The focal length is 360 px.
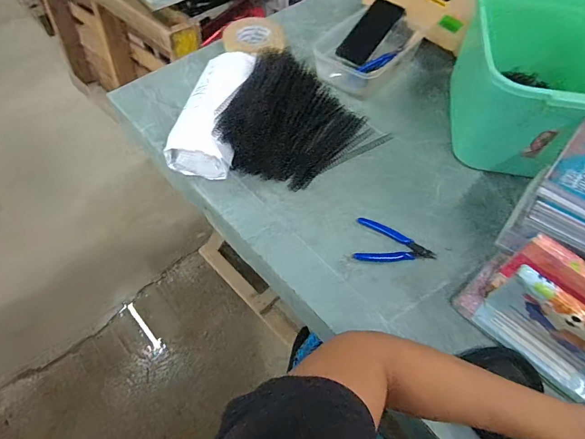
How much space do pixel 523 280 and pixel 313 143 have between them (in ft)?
1.275

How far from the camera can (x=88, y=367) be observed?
1288 millimetres

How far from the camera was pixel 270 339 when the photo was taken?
130.7cm

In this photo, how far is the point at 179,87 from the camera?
2.575ft

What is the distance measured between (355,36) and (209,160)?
0.455 m

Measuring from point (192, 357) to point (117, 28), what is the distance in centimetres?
139.3

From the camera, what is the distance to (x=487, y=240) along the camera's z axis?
57.2cm

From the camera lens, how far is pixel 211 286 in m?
1.455

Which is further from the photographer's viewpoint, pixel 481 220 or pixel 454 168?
pixel 454 168

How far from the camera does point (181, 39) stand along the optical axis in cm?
122.6

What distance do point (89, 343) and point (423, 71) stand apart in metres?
1.366

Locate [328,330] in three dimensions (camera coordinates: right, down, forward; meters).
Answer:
(0.050, 0.154, 0.504)

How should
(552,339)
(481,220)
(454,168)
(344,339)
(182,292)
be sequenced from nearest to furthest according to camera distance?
(344,339), (552,339), (481,220), (454,168), (182,292)

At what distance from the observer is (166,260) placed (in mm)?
1738

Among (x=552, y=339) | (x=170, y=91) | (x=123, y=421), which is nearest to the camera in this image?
(x=552, y=339)

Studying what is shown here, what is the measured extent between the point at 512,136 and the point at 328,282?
0.384 metres

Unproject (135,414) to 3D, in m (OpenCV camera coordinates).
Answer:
(-0.537, 0.667, 1.255)

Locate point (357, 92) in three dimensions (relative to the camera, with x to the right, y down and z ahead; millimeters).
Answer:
(136, -265, 754)

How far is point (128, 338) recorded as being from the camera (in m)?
1.353

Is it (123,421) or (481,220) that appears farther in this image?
(123,421)

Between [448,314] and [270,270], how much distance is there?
26.6 cm

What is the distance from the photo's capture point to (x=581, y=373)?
448mm
